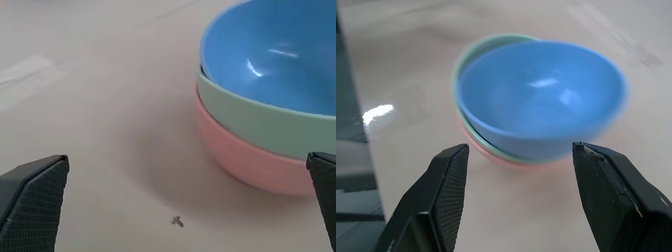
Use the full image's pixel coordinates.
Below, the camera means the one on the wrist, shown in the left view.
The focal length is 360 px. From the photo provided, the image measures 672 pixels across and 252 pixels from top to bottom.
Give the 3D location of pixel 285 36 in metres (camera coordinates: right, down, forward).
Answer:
(0.097, -0.073, 0.295)

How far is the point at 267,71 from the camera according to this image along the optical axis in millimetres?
301

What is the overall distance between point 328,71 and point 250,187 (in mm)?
114

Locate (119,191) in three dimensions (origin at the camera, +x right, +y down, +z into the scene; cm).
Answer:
(-3.4, 4.7, 24.9)

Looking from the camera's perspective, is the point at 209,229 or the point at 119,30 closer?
the point at 209,229

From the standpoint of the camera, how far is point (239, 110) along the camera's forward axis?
20.5 cm

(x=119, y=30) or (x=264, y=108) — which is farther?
(x=119, y=30)

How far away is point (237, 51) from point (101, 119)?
0.129m

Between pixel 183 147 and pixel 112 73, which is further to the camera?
pixel 112 73

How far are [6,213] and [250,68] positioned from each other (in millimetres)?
260

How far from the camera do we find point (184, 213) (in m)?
0.238

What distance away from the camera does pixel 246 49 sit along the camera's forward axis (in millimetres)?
293

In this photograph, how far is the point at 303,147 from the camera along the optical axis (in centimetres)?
20.1

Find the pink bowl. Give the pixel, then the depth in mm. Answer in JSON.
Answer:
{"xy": [264, 165], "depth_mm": 218}

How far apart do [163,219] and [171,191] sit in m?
0.025

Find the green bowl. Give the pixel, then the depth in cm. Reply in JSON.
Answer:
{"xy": [293, 125], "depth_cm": 19.4}

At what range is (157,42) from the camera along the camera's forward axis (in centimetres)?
45.1

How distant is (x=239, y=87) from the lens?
0.942 feet

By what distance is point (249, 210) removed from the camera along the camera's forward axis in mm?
243
